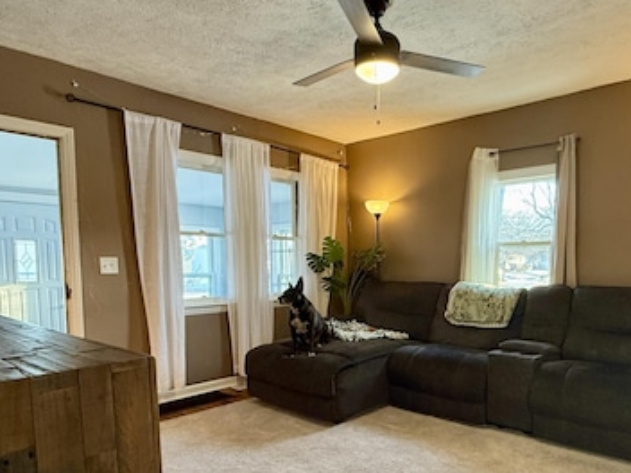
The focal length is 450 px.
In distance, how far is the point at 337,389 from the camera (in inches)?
124

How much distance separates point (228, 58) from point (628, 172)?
3122 millimetres

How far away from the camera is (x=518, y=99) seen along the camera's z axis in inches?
156

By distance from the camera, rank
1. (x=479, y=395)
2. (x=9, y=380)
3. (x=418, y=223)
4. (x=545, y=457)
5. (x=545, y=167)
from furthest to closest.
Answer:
1. (x=418, y=223)
2. (x=545, y=167)
3. (x=479, y=395)
4. (x=545, y=457)
5. (x=9, y=380)

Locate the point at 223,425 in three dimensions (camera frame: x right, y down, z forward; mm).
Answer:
(-660, 1418, 3285)

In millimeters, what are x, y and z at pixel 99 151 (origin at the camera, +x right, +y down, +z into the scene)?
(-1587, -595, 3835)

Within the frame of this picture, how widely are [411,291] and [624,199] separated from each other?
2.02 metres

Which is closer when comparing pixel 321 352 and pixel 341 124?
pixel 321 352

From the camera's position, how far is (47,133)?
360cm

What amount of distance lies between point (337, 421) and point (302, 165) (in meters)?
2.84

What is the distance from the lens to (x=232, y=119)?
181 inches

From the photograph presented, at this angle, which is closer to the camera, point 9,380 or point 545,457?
point 9,380

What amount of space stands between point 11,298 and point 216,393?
2.40 metres

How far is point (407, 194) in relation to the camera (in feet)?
16.2

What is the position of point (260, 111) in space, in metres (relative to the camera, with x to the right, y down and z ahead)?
(-0.46, -1.13, 4.60)

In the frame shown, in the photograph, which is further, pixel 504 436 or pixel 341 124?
pixel 341 124

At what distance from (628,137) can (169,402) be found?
14.3ft

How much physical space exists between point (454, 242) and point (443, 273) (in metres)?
0.34

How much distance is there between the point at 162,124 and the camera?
160 inches

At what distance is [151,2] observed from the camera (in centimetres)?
279

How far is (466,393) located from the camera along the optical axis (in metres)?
3.05

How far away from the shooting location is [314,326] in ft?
11.6

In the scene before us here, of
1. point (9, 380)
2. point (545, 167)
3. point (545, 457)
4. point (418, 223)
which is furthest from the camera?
point (418, 223)
